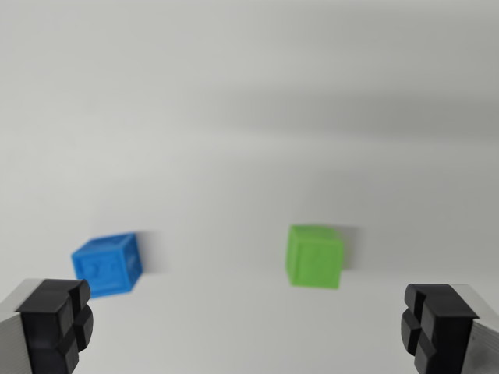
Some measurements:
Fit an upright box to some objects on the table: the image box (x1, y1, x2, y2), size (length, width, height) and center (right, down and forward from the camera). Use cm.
blue cube: [72, 233, 143, 298]; [5.8, 5.5, 5.9]; [-15.2, 8.4, 44.7] cm
green cube: [286, 225, 344, 288]; [5.9, 5.6, 5.2]; [7.2, 7.6, 45.3] cm

